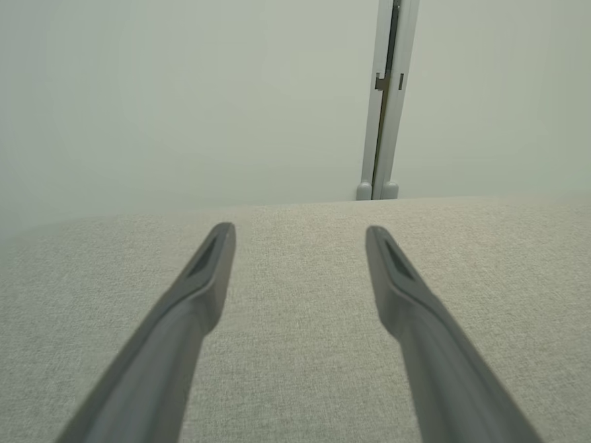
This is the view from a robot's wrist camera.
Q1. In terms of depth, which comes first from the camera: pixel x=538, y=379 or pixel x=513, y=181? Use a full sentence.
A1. Between pixel x=538, y=379 and pixel x=513, y=181, the one that comes first in depth is pixel x=538, y=379.

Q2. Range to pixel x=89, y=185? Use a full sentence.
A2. In this image, the depth of pixel x=89, y=185 is roughly 76.9 centimeters.

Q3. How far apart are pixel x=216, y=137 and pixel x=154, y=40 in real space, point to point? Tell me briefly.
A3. Straight-line distance, pixel x=216, y=137 to pixel x=154, y=40: 22.7 centimeters.

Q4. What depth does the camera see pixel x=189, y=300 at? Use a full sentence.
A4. The camera is separated from pixel x=189, y=300 by 7.4 centimeters.

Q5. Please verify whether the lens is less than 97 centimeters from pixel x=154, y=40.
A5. yes

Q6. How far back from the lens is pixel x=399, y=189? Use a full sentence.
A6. Looking through the camera, pixel x=399, y=189 is about 88.7 centimeters away.

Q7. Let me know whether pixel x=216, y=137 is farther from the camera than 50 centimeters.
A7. yes

